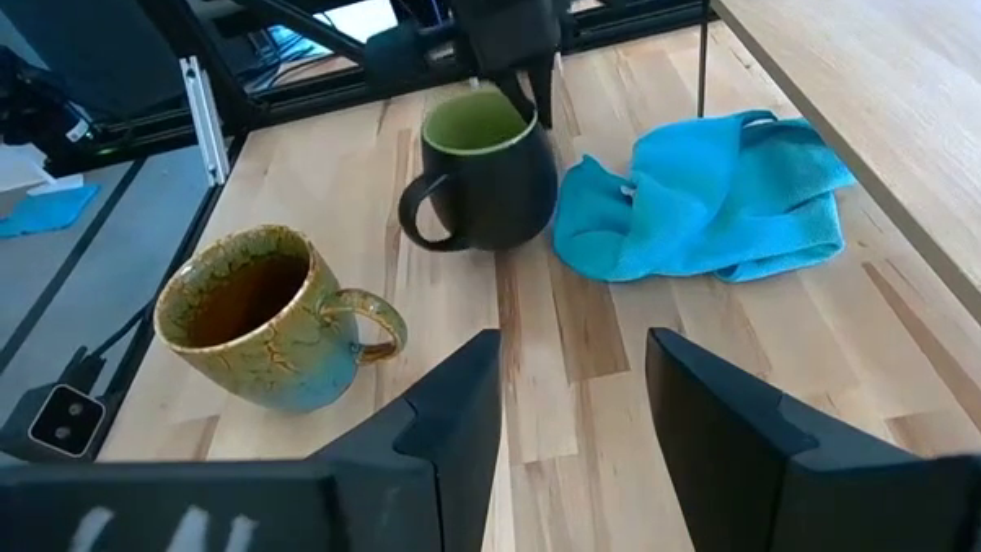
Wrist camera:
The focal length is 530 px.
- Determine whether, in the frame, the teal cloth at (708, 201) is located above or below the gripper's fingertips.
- above
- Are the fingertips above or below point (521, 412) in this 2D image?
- above
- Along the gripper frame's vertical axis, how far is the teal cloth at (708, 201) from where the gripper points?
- down 4.6 centimeters
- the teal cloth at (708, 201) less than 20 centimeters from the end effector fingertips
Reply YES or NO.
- NO
